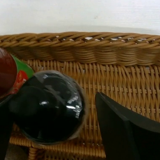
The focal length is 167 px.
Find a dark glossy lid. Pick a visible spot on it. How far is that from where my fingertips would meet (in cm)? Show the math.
Where the fingertips would meet: at (55, 96), depth ~ 14.9 cm
Dark glossy lid: at (47, 105), depth ~ 9.6 cm
Ahead = object depth - fingertip depth = 9.6 - 14.9 = -5.3 cm
Right of the fingertips ~ -0.3 cm
Down from the fingertips ~ -0.2 cm
Total distance = sqrt(ahead**2 + right**2 + down**2) = sqrt((-5.3)**2 + (-0.3)**2 + (-0.2)**2) = 5.3 cm
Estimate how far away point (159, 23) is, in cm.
24.4
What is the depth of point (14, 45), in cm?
21.0
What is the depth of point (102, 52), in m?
0.21
